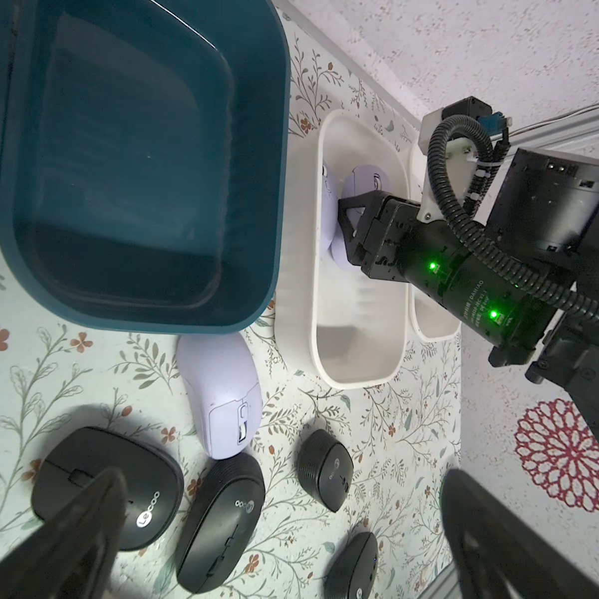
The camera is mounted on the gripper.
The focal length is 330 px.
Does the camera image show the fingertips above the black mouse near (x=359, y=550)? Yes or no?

Yes.

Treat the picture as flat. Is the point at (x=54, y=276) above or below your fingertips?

Above.

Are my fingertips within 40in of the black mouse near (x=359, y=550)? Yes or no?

Yes.

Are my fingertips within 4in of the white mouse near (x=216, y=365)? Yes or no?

No.

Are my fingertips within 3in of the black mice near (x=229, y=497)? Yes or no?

No.

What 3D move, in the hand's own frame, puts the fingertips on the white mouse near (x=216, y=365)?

Left 2.2in, down 2.8in, forward 5.7in.

